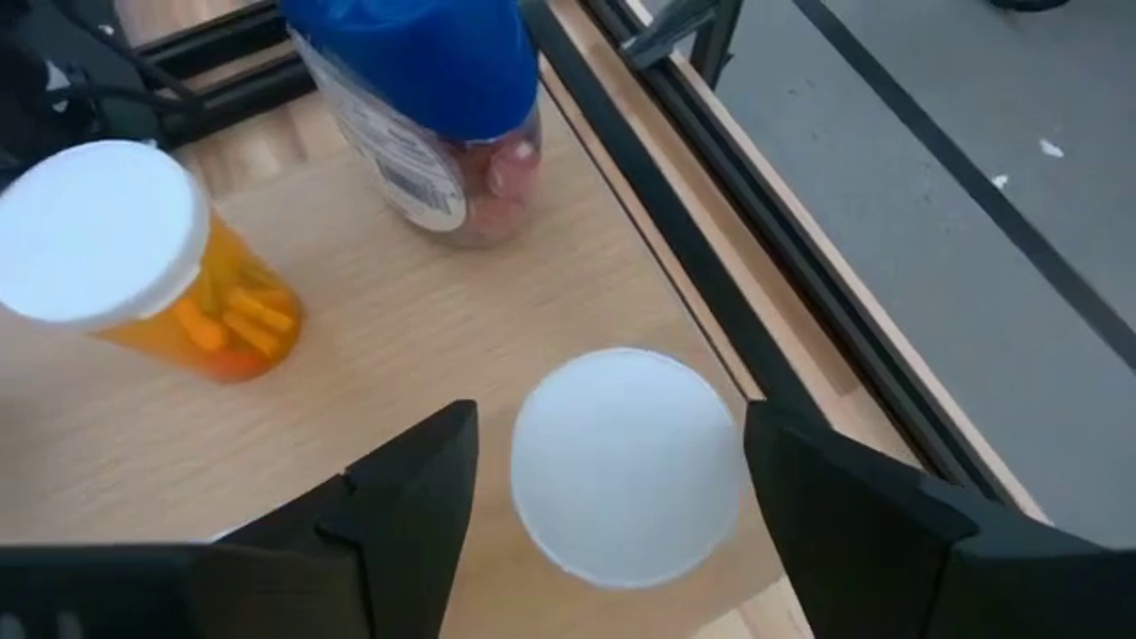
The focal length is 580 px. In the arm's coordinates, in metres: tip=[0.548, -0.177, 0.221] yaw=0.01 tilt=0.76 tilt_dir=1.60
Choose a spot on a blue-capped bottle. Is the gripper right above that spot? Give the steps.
Blue-capped bottle: pixel (419, 63)
Spot straight below the gripper: (618, 422)
Error right in the picture ≈ -0.041 m
Error up in the picture ≈ 0.074 m
Picture right, in the arm's axes = (cos(yaw), sin(yaw)) = (cos(0.01), sin(0.01)) = (1.000, 0.010)
Picture up, in the arm's axes = (-sin(yaw), cos(yaw)) = (-0.010, 1.000)
Move = error right × picture right + error up × picture up = -0.041 × (1.000, 0.010) + 0.074 × (-0.010, 1.000) = (-0.042, 0.074) m
New position = tip + move = (0.548, -0.177) + (-0.042, 0.074) = (0.506, -0.103) m
Distance to move = √((-0.042)² + 0.074²) = 0.085 m
Lined up (within 0.02 m)? 0.085 ≥ 0.02, so no
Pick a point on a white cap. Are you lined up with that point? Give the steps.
White cap: pixel (103, 212)
Spot straight below the gripper: (618, 422)
Error right in the picture ≈ -0.115 m
Error up in the picture ≈ 0.048 m
Picture right, in the arm's axes = (cos(yaw), sin(yaw)) = (cos(0.01), sin(0.01)) = (1.000, 0.010)
Picture up, in the arm's axes = (-sin(yaw), cos(yaw)) = (-0.010, 1.000)
Move = error right × picture right + error up × picture up = -0.115 × (1.000, 0.010) + 0.048 × (-0.010, 1.000) = (-0.115, 0.047) m
New position = tip + move = (0.548, -0.177) + (-0.115, 0.047) = (0.433, -0.130) m
Distance to move = √((-0.115)² + 0.047²) = 0.124 m
Lined up (within 0.02 m)? 0.124 ≥ 0.02, so no
